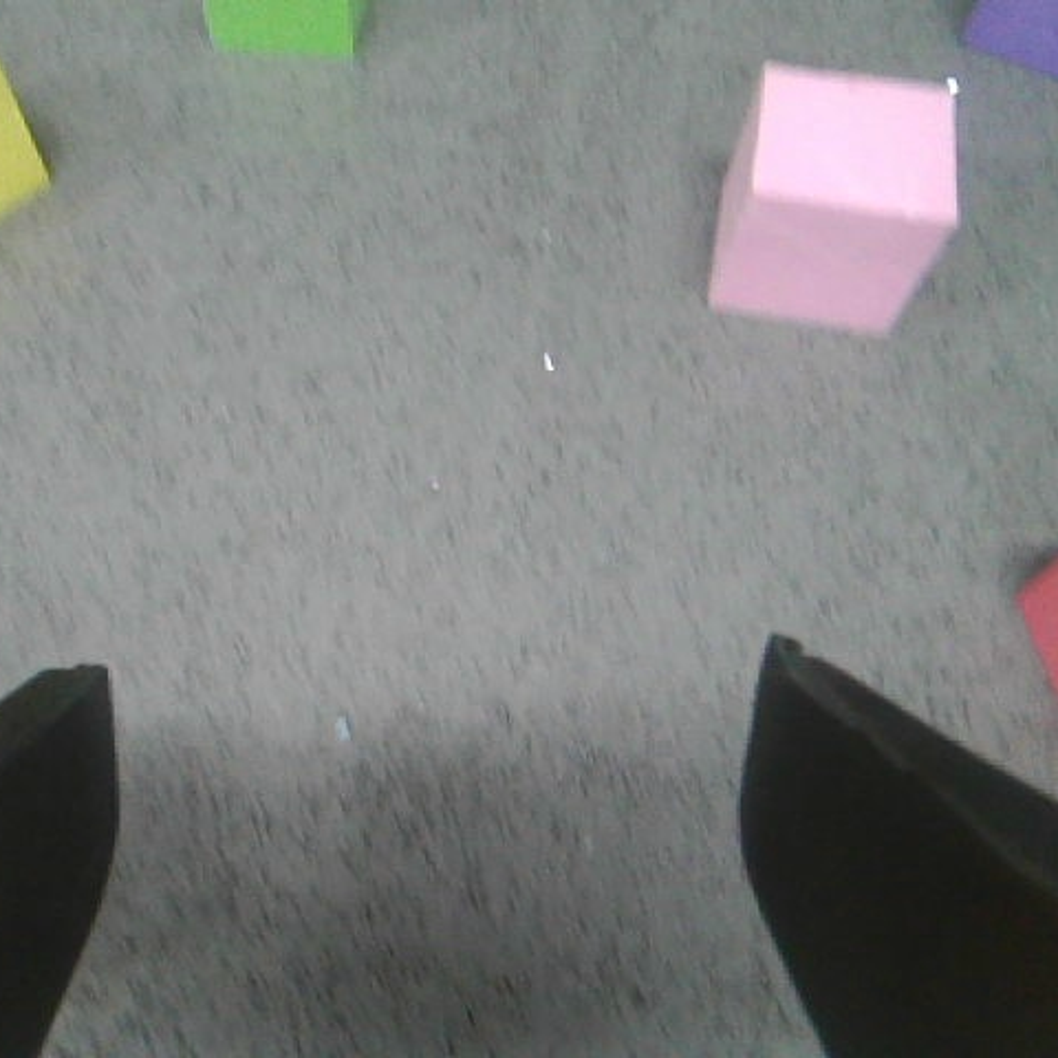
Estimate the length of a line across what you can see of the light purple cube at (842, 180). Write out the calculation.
Real span ≈ 8.1 cm
Opposite edges: (824, 325), (856, 76)
Span in pixels = √((856 - 824)² + (325 - 76)²) = 251 px
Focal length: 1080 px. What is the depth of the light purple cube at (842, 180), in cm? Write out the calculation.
Depth = focal length · real span / span in pixels = 1080 · 8.1 / 251 = 34.9 cm
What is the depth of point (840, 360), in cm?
37.5
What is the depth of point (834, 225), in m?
0.341
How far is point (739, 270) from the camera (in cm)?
36.7
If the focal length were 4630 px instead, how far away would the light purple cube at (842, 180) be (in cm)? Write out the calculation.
Depth = focal length · real span / span in pixels = 4630 · 8.1 / 251 = 149.4 cm
